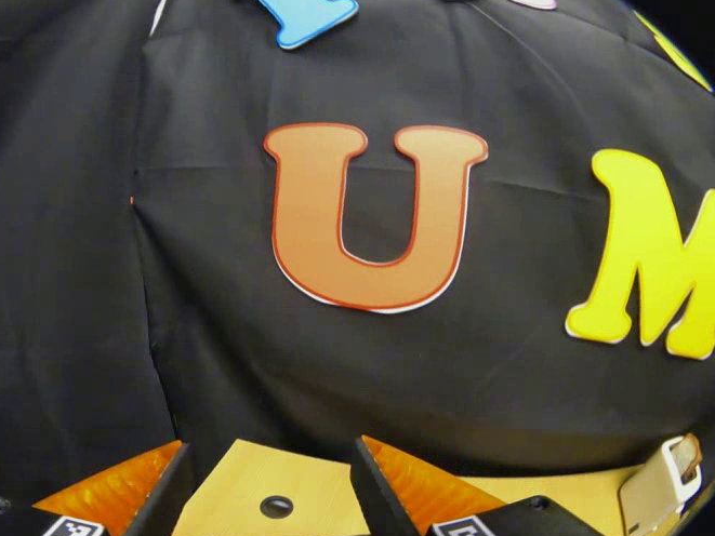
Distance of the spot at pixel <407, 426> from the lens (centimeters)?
It's about 47cm away.
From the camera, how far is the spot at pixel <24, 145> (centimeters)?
33cm, roughly.
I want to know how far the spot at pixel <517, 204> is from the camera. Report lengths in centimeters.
I'd estimate 40cm.
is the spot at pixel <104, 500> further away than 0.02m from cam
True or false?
true
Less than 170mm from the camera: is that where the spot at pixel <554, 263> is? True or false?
false
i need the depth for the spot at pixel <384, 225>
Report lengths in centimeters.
The depth is 45cm.
